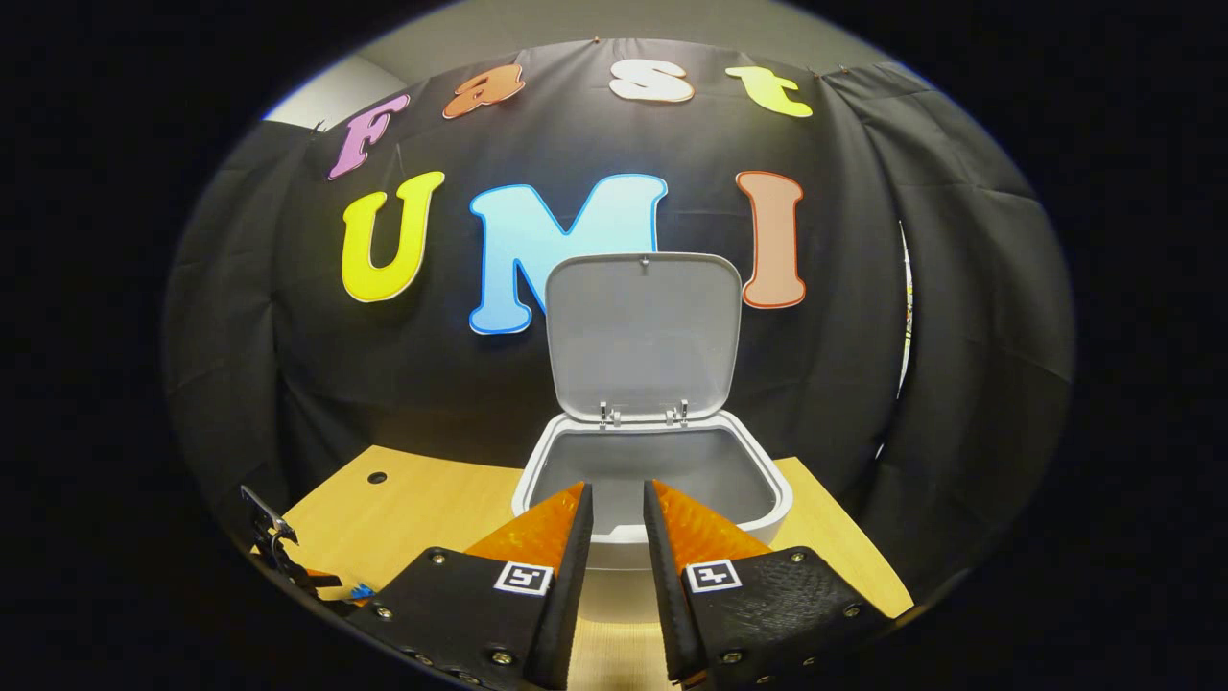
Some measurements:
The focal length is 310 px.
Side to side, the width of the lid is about 19 cm.
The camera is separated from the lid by 28 cm.
